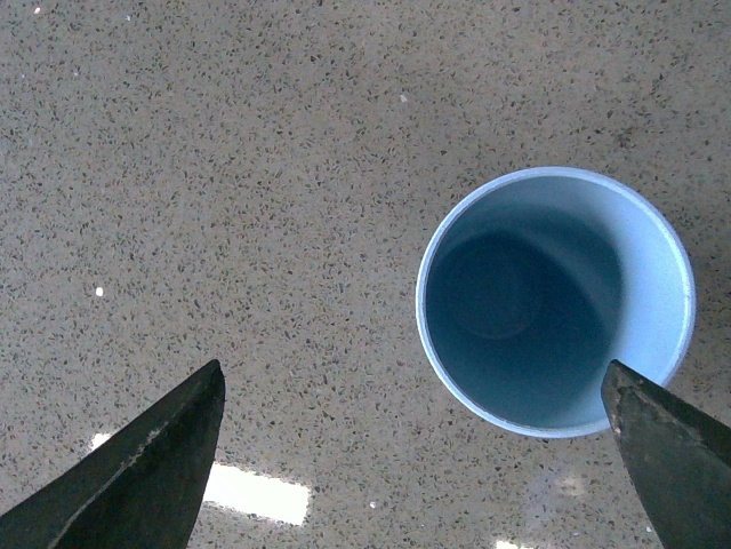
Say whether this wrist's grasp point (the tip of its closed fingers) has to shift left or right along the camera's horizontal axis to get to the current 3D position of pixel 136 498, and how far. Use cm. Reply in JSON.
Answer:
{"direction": "left", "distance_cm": 4.3}

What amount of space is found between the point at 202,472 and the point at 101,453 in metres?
0.02

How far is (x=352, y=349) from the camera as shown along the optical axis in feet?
0.80

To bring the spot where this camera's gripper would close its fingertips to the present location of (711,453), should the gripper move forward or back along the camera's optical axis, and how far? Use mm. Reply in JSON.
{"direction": "back", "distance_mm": 30}

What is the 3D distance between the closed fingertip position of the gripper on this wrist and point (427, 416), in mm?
147

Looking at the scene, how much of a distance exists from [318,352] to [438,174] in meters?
0.11

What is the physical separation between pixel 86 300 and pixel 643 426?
0.907 ft

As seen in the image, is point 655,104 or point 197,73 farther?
point 197,73

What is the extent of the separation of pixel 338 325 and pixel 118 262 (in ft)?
0.43

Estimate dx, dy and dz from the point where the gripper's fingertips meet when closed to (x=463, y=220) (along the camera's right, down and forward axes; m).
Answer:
(0.022, -0.041, 0.043)

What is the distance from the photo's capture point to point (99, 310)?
0.26 m

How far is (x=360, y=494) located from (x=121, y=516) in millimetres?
196

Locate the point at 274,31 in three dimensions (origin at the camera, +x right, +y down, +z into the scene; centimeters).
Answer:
(-5.0, -14.0, 25.4)

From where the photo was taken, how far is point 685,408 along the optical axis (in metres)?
0.08

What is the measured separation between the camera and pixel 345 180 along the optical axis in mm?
246

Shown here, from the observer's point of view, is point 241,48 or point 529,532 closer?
point 529,532

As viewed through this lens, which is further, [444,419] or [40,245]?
[40,245]

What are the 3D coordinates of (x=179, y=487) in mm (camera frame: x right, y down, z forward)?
(-33, 37, 81)

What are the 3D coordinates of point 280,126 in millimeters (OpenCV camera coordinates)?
(-46, -85, 251)

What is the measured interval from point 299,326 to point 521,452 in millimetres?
132

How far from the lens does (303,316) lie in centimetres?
24.6

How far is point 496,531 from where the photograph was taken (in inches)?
9.16

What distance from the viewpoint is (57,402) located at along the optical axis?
0.26m

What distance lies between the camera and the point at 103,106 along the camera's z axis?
26.5 centimetres

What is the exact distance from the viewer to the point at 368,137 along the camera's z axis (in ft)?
0.81
